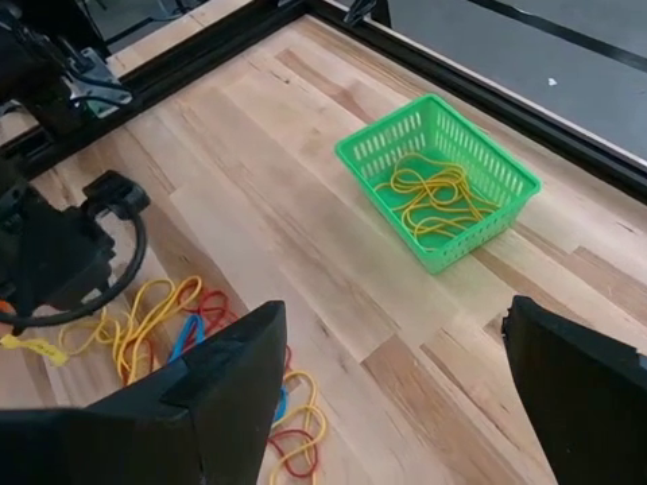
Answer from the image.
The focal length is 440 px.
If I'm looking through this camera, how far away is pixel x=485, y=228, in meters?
Approx. 0.337 m.
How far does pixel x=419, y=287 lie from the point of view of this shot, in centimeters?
Approx. 36.9 cm.
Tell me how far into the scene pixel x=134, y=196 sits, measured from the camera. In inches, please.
Approx. 15.8 in.
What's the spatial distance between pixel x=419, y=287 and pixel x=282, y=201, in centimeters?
Approx. 17.5 cm.
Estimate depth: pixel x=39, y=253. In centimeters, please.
Approx. 32.9 cm.
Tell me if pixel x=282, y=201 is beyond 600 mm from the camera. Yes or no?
No.
